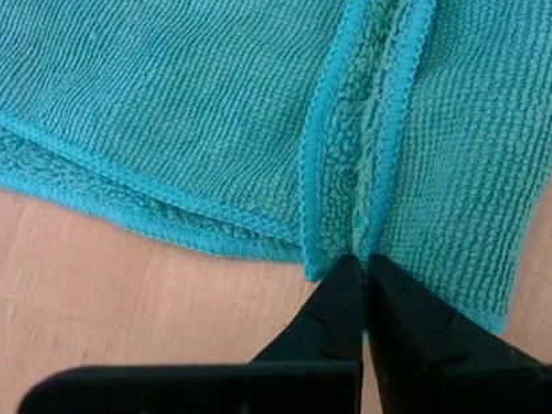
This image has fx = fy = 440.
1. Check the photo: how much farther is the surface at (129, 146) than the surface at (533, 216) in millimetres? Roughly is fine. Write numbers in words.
twenty-four millimetres
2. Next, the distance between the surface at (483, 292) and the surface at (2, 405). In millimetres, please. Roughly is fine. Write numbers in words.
one hundred thirty-six millimetres
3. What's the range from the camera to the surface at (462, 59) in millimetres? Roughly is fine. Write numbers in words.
one hundred eight millimetres
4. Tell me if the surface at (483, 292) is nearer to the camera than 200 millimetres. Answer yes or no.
yes
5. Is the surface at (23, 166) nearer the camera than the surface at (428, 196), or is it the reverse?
the surface at (428, 196)
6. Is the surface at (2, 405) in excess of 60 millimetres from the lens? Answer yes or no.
yes
